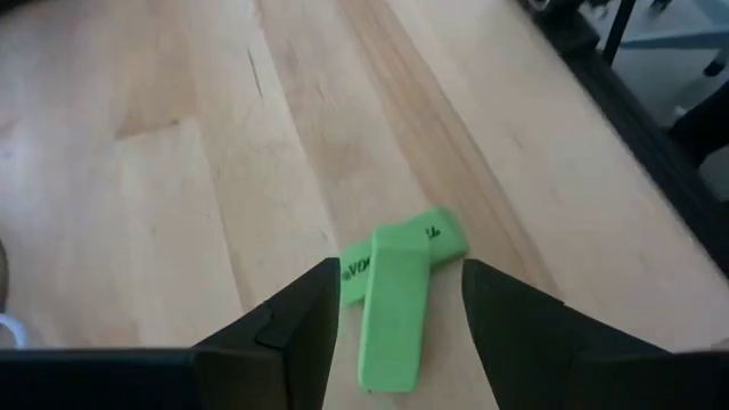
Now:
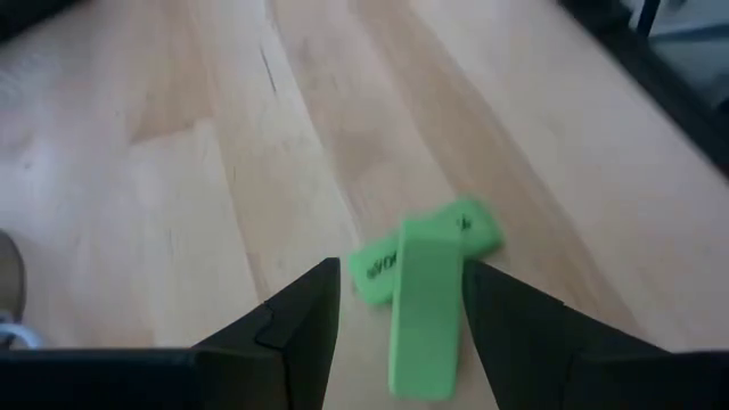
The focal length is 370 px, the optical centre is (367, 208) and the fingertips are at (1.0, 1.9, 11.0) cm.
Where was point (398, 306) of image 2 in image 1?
[369, 307]
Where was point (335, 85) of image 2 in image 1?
[319, 91]
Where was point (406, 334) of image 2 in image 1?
[376, 333]
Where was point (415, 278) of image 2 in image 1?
[386, 281]
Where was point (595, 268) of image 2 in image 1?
[548, 276]
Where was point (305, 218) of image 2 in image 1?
[286, 220]
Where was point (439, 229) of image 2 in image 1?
[409, 236]
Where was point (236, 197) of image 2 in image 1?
[219, 197]
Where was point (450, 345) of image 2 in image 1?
[415, 344]
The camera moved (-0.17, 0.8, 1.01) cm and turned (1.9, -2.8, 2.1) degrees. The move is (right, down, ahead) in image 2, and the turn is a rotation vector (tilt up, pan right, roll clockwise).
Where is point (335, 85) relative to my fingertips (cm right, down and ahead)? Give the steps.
In image 1: (319, 91)
Lens distortion: small
Corrected for the turn = (319, 91) rotated by (-1.9, 2.8, -2.1) degrees = (334, 106)
Shift in y = 106 − 85 = 21 px
Pixels from centre = 106 − 208 = -102 px
Depth = (focal length × move down − pixels from centre × move ahead) ÷ shift = (370 × 0.8 − (-102) × 1.01) ÷ 21 = (296 − (-103.02)) ÷ 21 = 399.02 ÷ 21 = 19.0 cm
Right of the camera = (x − centre x) × depth ÷ focal length = (335 − 367) × 19.0 ÷ 370 = -1.6 cm
Down from the camera = (y − centre y) × depth ÷ focal length = (85 − 208) × 19.0 ÷ 370 = -6.3 cm
Offset = (right, down, depth) − fingertips = (-1.6, -6.3, 19.0) − (1.0, 1.9, 11.0) = (-2.6, -8.2, 8.0) cm
Between the fingers? no
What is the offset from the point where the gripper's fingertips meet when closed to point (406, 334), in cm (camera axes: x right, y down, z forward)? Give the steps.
In image 1: (376, 333)
Lens distortion: small, but the point shifts too little to triangulate reliably
Estimated depth ≈ 11.9 cm
Right of the camera = (x − centre x) × depth ÷ focal length = (406 − 367) × 11.9 ÷ 370 = 1.3 cm
Down from the camera = (y − centre y) × depth ÷ focal length = (334 − 208) × 11.9 ÷ 370 = 4.1 cm
Offset = (right, down, depth) − fingertips = (1.3, 4.1, 11.9) − (1.0, 1.9, 11.0) = (0.3, 2.2, 0.9) cm
Between the fingers? no
